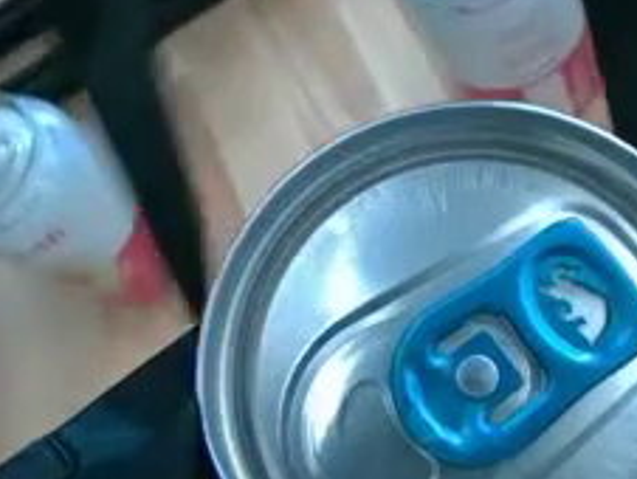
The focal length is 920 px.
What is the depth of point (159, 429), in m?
0.077
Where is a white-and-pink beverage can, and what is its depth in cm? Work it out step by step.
Pixel: (23, 178)
Opposite edges: (30, 263), (76, 124)
Apparent span = √((76 − 30)² + (263 − 124)²) = 146 px
Physical span ≈ 6.0 cm
Distance from the camera = focal length × physical span / apparent span = 920 × 6.0 / 146 = 37.8 cm
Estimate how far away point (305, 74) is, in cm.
47.7
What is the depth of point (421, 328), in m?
0.085
